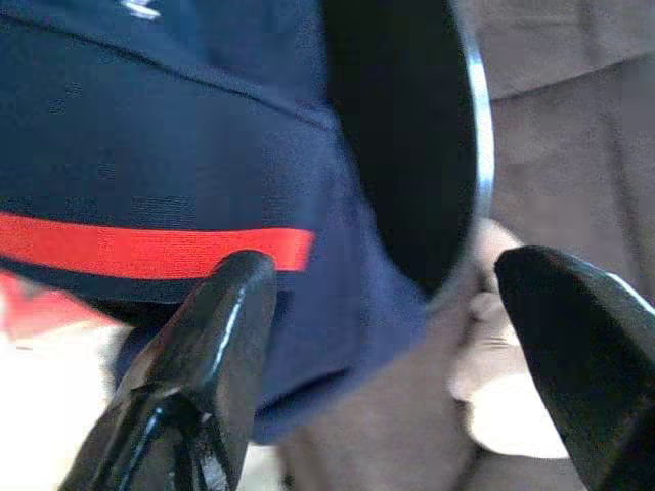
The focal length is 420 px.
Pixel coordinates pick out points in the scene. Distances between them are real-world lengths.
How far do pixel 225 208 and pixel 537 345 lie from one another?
0.282 feet

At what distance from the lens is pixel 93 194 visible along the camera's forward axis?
0.113m

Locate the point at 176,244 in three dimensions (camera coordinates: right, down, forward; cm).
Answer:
(-4.1, 0.2, 11.2)

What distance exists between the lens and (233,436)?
0.218 ft

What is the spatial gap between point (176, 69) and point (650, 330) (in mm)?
128

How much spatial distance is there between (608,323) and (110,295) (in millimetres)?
111

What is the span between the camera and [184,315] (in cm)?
6.8

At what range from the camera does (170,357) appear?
6.0cm

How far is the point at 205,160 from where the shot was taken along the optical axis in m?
0.121

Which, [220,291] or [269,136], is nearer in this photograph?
[220,291]

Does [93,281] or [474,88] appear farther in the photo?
[474,88]

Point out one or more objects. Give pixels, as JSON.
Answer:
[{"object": "navy garment", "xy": [154, 134]}]

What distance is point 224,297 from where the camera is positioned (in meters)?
0.072

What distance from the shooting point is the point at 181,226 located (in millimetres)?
112

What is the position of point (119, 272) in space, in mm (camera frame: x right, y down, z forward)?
(-55, 9, 107)

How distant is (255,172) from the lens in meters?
0.129
